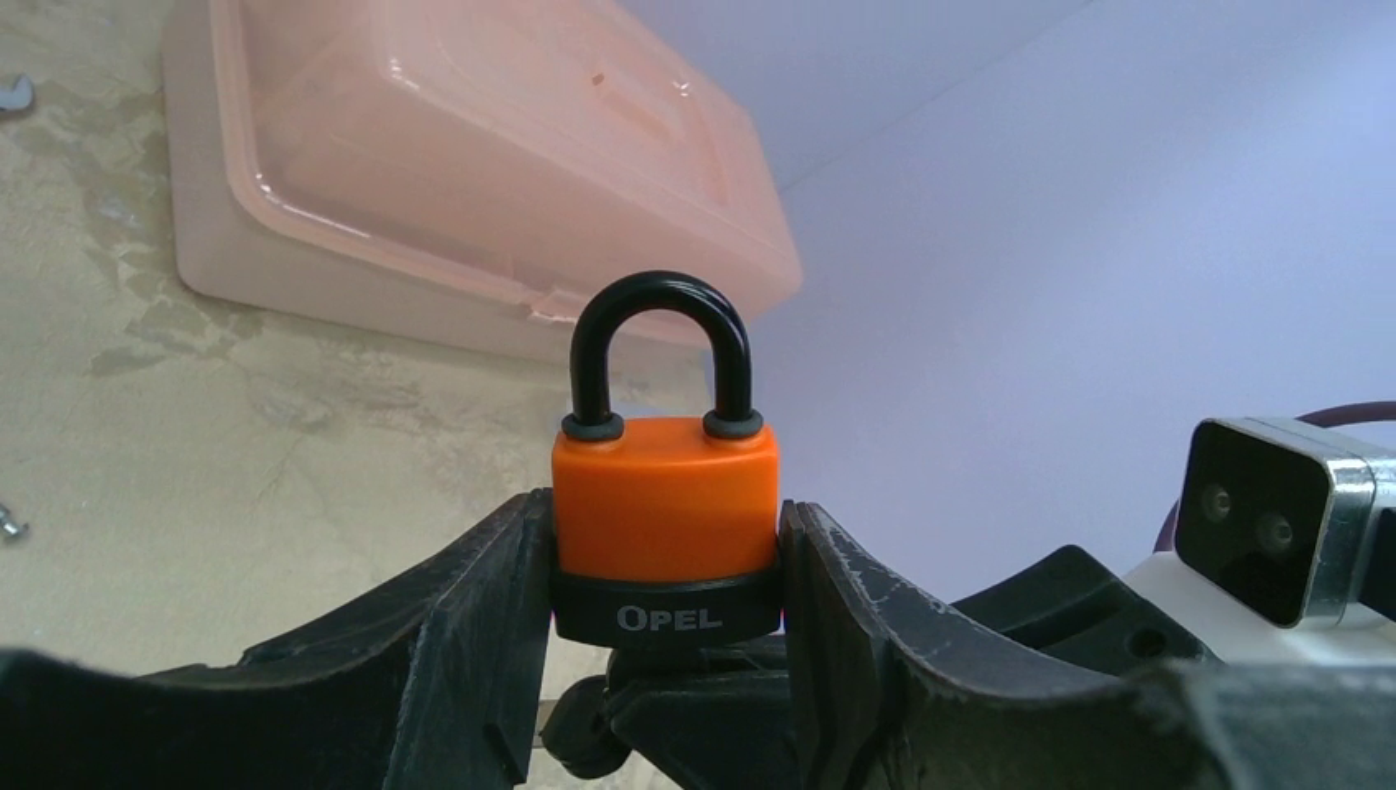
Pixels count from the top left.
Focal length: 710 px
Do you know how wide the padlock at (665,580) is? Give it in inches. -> Roughly 1.6 in
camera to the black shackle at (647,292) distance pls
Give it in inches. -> Roughly 4.8 in
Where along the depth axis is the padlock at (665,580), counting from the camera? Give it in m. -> Roughly 0.128 m
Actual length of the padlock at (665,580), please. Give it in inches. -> Roughly 2.6 in
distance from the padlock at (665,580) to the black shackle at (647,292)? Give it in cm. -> Roughly 5.1 cm
